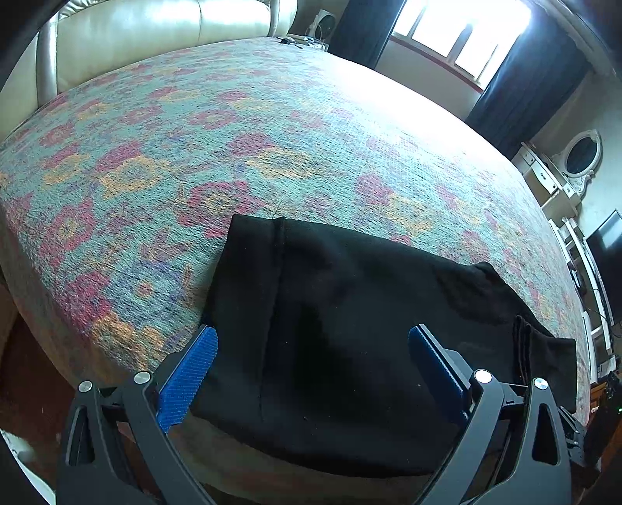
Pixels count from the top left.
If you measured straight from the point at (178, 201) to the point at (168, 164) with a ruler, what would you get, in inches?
2.7 in
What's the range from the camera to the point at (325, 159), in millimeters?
312 mm
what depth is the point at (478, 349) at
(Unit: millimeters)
203 mm
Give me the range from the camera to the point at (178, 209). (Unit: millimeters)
198 mm
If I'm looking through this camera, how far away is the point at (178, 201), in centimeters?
20.2 cm
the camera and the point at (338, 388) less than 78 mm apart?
No
